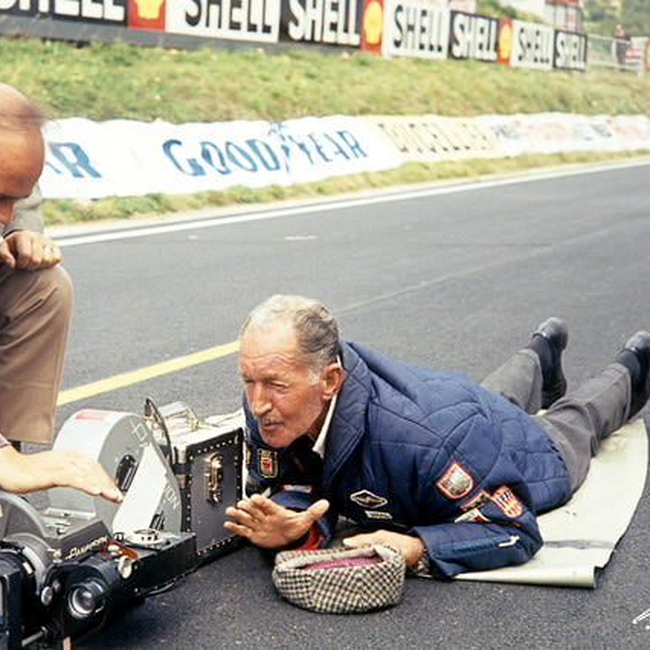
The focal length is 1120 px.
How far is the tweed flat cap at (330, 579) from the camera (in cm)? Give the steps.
Opposite edges: (273, 584), (405, 574)
True size ≈ 37.8 cm
Apparent size = √((405 - 273)² + (584 - 574)²) = 132 px
Depth = focal length × true size / apparent size = 1120 × 37.8 / 132 = 320.7 cm
